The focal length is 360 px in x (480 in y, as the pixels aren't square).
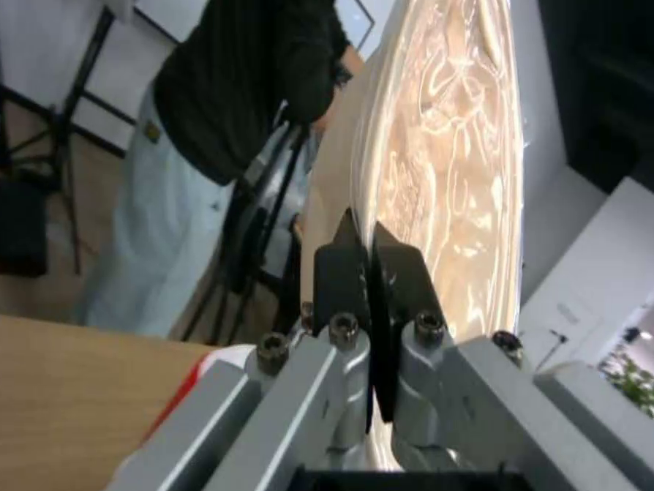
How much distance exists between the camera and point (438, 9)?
0.557 feet

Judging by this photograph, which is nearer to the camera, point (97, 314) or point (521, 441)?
point (521, 441)

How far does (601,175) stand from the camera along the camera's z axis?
14.707 feet

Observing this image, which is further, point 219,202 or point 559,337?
point 559,337

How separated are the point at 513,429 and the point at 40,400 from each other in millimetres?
559

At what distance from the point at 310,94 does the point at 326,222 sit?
0.69 metres

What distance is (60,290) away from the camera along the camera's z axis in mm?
1609

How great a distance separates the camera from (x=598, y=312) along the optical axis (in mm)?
3874

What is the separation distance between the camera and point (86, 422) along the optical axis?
0.47 metres

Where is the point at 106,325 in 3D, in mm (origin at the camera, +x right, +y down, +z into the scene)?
(-643, 174, 1030)

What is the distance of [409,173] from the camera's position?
0.19 metres

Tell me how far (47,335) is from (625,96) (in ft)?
17.18

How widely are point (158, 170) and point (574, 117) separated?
203.12 inches

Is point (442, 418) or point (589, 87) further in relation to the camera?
point (589, 87)

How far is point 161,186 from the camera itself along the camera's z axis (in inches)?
37.02

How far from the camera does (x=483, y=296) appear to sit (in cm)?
20.4

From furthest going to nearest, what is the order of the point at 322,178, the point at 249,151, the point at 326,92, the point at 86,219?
the point at 86,219
the point at 249,151
the point at 326,92
the point at 322,178

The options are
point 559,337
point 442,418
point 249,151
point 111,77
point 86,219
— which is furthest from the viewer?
point 559,337

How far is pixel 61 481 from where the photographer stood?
408 mm

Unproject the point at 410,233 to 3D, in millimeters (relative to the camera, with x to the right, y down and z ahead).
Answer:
(45, -5, 193)

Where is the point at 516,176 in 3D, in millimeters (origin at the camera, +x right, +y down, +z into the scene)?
(113, -31, 210)

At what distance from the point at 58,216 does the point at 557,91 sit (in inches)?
192.80

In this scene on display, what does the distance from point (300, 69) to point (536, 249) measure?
4.82 meters
